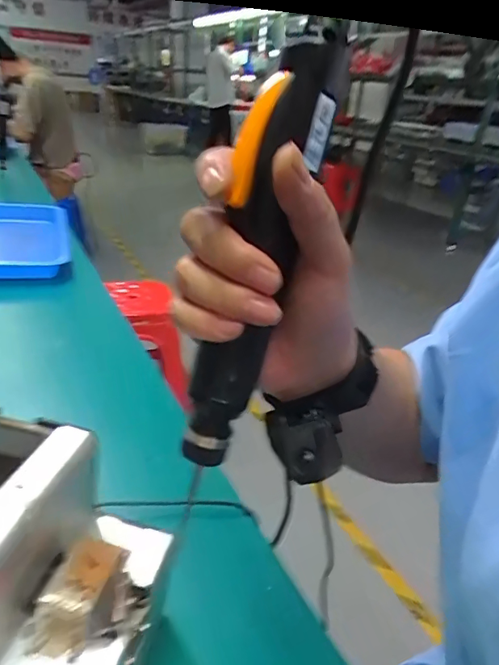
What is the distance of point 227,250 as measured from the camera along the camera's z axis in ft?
0.679

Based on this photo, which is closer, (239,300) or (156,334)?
(239,300)

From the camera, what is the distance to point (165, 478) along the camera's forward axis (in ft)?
3.465

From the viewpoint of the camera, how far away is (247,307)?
208mm

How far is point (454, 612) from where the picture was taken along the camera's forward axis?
241mm

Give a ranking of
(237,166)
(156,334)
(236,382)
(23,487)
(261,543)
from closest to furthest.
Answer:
1. (237,166)
2. (236,382)
3. (23,487)
4. (261,543)
5. (156,334)

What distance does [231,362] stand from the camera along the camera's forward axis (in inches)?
8.69

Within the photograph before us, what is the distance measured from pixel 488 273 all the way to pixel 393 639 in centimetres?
65.5

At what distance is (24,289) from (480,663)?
0.812 metres

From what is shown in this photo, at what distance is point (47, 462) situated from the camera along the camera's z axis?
26.6 cm

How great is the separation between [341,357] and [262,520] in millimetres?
247

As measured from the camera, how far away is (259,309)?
0.208 meters

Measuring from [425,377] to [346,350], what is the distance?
12.4 cm

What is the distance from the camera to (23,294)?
2.683ft

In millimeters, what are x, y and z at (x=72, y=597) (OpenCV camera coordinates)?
(-90, 135, 245)

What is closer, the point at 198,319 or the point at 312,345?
the point at 198,319

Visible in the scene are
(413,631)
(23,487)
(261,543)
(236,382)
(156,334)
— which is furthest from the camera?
(156,334)

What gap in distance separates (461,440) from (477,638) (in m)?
0.108

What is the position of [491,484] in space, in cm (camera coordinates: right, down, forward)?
(12.5, 7.8, 24.9)

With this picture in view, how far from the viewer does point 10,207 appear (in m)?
1.104

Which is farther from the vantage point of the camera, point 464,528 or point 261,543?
point 261,543

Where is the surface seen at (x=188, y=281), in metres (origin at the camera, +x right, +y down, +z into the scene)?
(-0.028, -0.023, 0.219)

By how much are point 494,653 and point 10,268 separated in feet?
2.760
